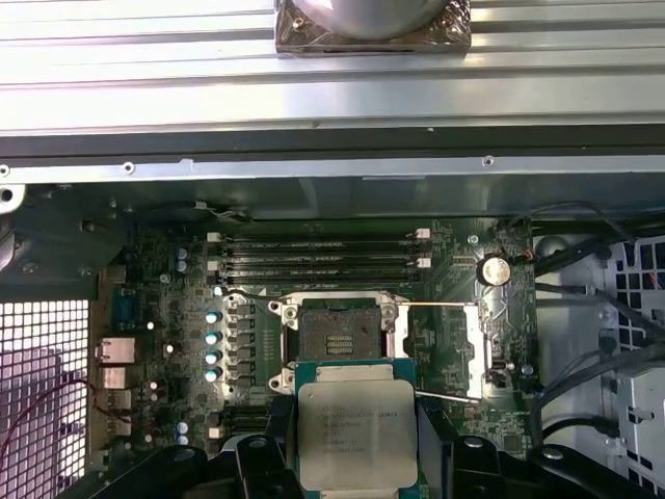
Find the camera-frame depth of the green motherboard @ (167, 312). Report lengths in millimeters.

roughly 303 mm

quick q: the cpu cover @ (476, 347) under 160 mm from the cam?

nope

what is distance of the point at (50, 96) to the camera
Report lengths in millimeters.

roughly 335 mm

